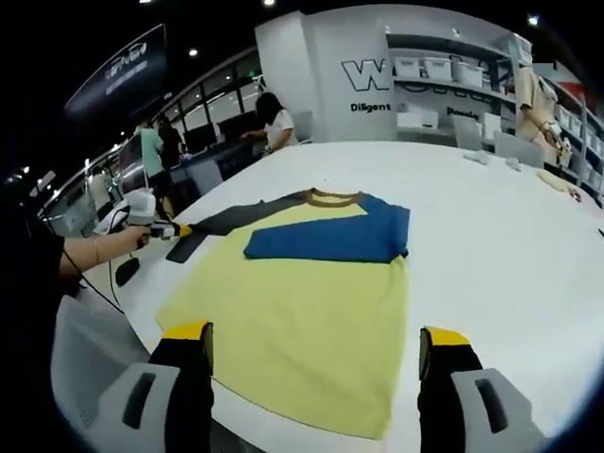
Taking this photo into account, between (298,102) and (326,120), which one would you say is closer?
(298,102)

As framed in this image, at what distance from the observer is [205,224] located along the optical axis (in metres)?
0.472

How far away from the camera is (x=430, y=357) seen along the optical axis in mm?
67

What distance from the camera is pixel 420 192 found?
436 millimetres

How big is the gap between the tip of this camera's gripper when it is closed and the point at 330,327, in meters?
0.101

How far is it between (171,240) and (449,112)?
9.682 ft

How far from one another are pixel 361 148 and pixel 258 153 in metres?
1.920

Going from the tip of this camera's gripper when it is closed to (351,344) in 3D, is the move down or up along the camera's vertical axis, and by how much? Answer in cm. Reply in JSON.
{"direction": "down", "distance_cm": 6.2}

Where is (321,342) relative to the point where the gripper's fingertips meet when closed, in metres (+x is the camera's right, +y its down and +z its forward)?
(-0.001, 0.062, 0.073)

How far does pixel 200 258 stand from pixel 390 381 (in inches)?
15.57

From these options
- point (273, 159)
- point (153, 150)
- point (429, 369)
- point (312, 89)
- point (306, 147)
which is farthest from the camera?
point (312, 89)

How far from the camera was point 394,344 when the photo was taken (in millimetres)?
180

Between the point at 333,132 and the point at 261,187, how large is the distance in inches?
91.40

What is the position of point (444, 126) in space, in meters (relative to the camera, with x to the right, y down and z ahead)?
(1.692, -1.414, 1.868)

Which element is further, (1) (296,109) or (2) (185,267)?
(1) (296,109)

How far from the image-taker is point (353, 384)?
15.5cm

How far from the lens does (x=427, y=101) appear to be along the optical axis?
1.772 m

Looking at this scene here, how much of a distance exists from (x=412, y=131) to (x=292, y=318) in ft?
6.867

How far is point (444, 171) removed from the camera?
0.533 meters

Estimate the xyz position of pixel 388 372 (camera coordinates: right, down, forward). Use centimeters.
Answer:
(7.6, 13.6, 15.7)

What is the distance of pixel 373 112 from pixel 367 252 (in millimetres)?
2572

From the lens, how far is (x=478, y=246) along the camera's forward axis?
258 millimetres

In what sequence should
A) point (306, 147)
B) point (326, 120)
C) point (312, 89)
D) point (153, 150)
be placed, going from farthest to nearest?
point (326, 120), point (312, 89), point (153, 150), point (306, 147)

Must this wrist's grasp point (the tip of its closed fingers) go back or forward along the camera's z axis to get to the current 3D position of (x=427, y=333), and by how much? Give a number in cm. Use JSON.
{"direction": "back", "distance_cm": 4.2}

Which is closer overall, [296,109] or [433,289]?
[433,289]

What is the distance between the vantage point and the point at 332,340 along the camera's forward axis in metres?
0.201

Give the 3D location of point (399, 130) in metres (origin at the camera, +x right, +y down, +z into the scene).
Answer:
(0.885, -1.077, 1.683)
